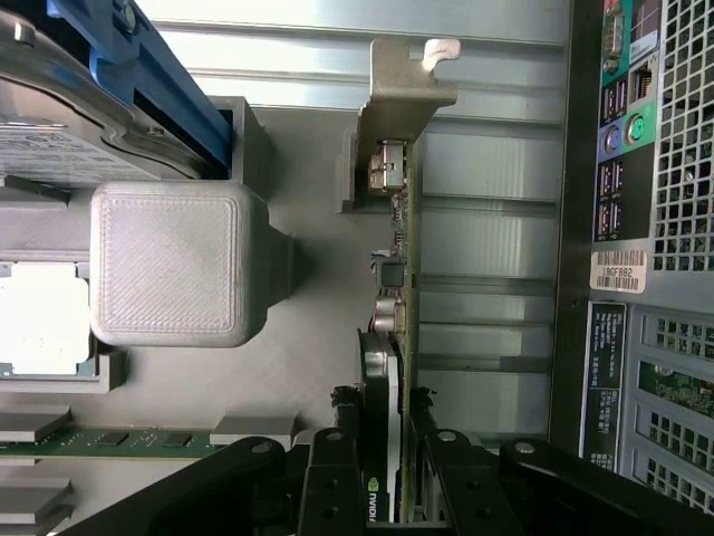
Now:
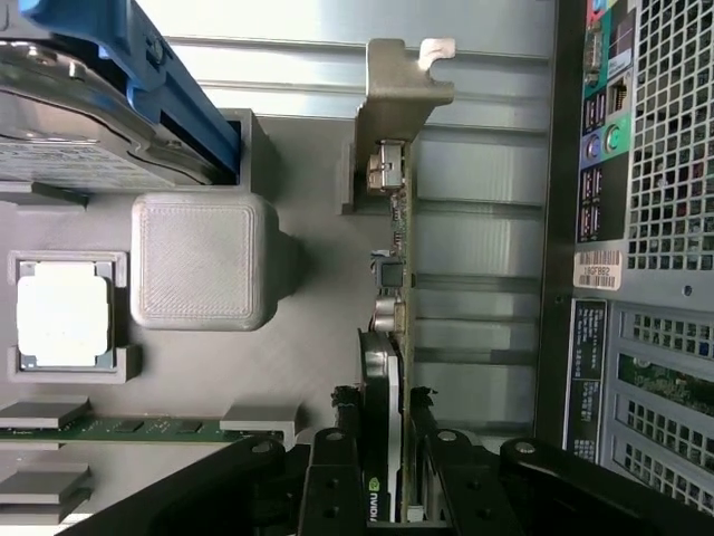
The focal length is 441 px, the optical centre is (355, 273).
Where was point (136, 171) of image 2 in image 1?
[117, 163]
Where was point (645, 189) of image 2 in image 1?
[674, 182]
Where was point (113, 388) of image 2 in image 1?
[96, 397]
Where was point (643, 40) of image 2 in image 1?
[671, 20]
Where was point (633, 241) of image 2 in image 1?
[659, 240]
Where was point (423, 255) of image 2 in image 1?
[426, 254]
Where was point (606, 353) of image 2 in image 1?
[625, 360]
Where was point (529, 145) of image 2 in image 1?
[541, 138]
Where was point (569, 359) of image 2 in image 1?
[585, 366]
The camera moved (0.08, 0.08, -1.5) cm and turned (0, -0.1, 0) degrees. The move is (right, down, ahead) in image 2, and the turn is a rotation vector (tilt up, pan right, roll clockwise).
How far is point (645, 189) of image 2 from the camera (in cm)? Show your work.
In image 1: (674, 182)
Lens distortion: small
Without the rotation = (674, 182) rotated by (0, 0.1, 0) degrees = (675, 182)
Shift in x = 675 - 645 = 30 px
Pixels from centre = 675 - 355 = 320 px
Depth = (focal length × move right - pixels from centre × move ahead) / shift = (441 × 0.08 - 320 × (-1.5)) / 30 = (35.28 - (-480)) / 30 = 515.28 / 30 = 17.2 cm
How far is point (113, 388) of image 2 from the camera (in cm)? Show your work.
In image 1: (96, 397)
Lens distortion: small
Without the rotation = (96, 397) rotated by (0, 0.1, 0) degrees = (97, 397)
Shift in x = 97 - 113 = -16 px
Pixels from centre = 97 - 355 = -258 px
Depth = (focal length × move right - pixels from centre × move ahead) / shift = (441 × 0.08 - (-258) × (-1.5)) / (-16) = (35.28 - 387) / (-16) = -351.72 / (-16) = 22.0 cm
